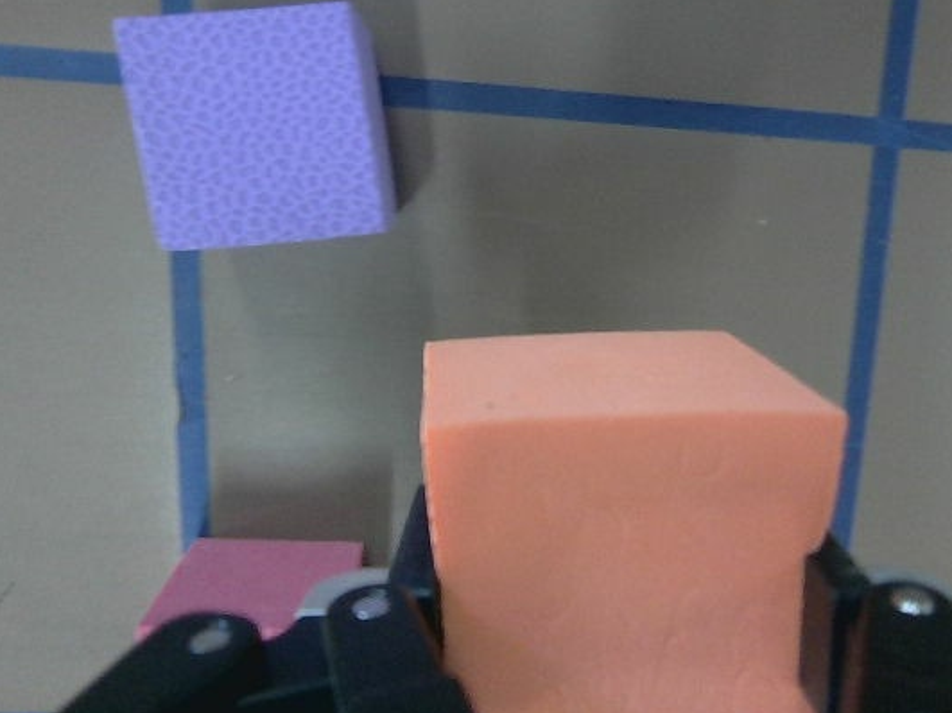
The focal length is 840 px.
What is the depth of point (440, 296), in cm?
29.2
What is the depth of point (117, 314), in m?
0.283
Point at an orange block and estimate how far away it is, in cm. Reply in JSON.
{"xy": [631, 486], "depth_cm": 12.5}
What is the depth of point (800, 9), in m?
0.282
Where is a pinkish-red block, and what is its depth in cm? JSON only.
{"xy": [257, 579], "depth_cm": 27.6}
